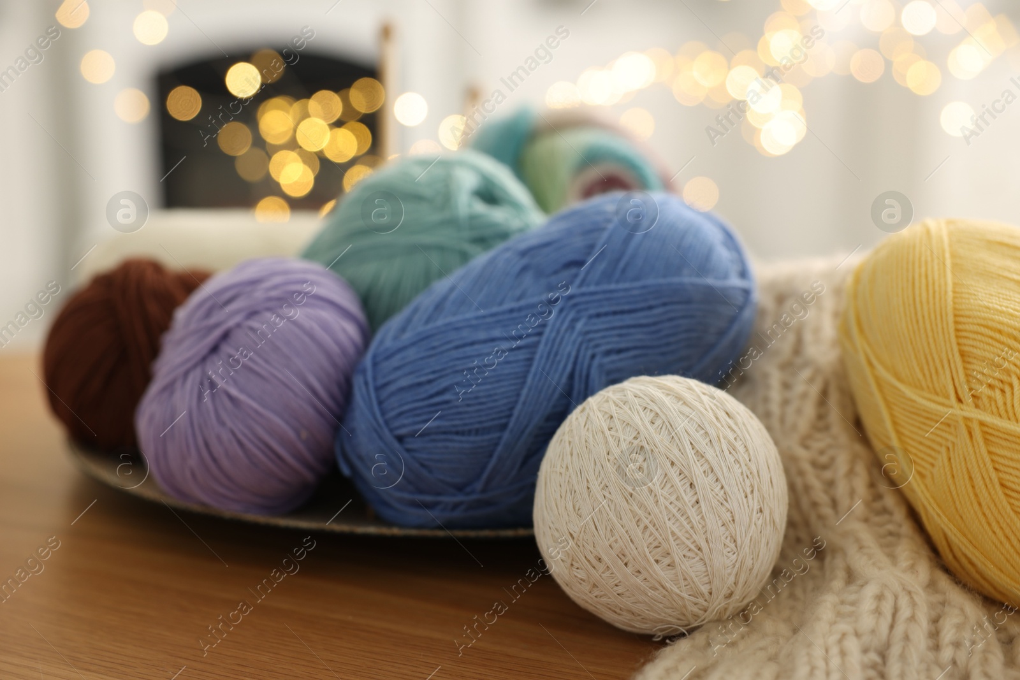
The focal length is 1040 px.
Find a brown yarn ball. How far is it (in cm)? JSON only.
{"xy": [110, 348], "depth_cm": 40.9}
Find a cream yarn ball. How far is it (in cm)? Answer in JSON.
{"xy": [661, 506], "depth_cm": 29.0}
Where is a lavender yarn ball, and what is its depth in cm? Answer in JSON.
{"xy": [253, 387], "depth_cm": 35.2}
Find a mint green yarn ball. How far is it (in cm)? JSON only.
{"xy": [419, 225], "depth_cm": 38.8}
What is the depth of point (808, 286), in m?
0.38
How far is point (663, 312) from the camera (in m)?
0.34
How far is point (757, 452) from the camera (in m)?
0.30
